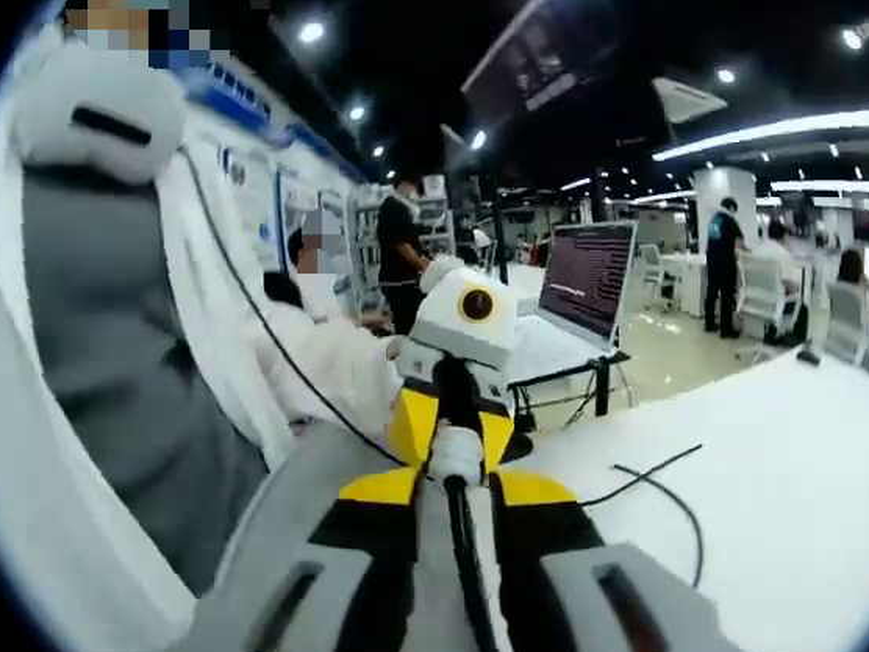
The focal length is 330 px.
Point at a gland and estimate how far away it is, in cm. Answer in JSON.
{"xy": [454, 451], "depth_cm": 12.6}
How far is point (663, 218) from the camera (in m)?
4.659
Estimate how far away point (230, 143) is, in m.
1.570
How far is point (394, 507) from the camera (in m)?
0.081
